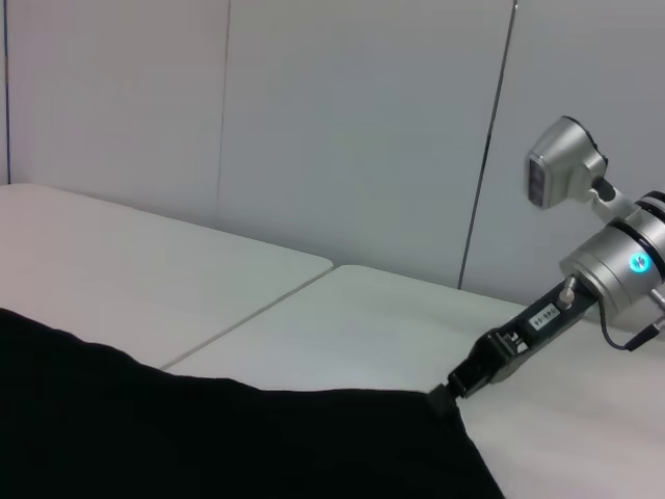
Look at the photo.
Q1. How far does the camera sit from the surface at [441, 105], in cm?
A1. Depth: 79.7 cm.

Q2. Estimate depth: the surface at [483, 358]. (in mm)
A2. Roughly 480 mm.

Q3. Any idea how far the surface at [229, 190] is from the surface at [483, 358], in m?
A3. They're about 0.544 m apart.

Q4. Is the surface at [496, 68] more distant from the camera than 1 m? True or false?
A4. False

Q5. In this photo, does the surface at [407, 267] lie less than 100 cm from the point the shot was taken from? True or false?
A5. True

